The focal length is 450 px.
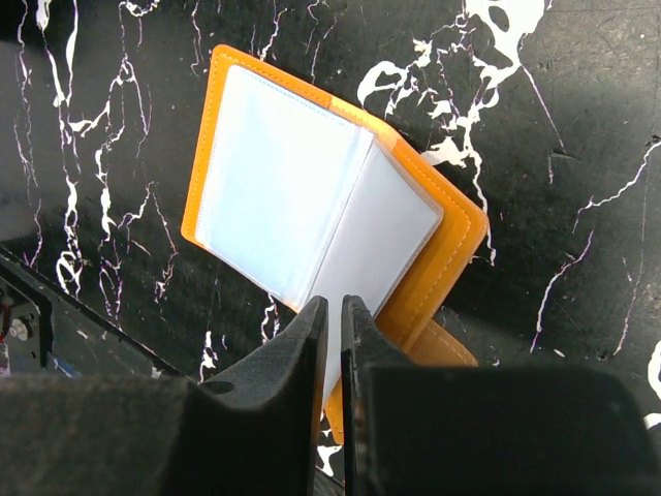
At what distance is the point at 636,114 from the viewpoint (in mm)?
138

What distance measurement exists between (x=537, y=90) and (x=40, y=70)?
0.286 meters

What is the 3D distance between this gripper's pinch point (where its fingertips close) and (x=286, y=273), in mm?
71

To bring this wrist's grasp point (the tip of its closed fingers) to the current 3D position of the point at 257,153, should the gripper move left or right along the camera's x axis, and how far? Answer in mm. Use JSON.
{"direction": "left", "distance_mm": 34}

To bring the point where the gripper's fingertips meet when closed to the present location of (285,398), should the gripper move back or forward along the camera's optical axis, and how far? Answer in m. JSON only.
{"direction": "back", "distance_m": 0.074}

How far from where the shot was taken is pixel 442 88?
6.54 inches

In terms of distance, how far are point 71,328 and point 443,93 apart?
330mm

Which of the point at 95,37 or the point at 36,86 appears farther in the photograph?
the point at 36,86

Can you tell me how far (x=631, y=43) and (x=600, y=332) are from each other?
0.099 metres

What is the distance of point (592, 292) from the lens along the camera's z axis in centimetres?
15.8

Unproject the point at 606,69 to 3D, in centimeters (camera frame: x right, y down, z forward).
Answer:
(8.9, -5.7, 13.9)

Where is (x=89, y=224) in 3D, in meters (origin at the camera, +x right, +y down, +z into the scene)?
(-0.157, -0.015, 0.300)

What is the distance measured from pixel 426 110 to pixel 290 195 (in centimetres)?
7.0

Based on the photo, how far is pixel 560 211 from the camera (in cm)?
15.7

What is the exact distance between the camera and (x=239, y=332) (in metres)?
0.257

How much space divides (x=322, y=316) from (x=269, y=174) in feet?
0.314

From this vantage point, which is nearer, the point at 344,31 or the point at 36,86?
the point at 344,31

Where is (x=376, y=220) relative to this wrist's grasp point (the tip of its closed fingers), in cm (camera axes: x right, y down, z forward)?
(1.8, -3.0, 3.7)

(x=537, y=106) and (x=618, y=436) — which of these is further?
(x=537, y=106)

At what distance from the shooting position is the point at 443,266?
0.574 ft

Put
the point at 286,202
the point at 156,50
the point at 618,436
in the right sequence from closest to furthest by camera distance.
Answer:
the point at 618,436 < the point at 286,202 < the point at 156,50

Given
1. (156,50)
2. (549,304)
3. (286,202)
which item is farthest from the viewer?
(156,50)

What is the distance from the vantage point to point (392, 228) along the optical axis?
0.183 metres

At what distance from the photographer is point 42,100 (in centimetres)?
28.9

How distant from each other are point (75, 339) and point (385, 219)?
0.292 meters

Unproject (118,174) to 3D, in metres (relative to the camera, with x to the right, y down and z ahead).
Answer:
(-0.126, -0.044, 0.273)

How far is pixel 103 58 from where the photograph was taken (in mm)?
252
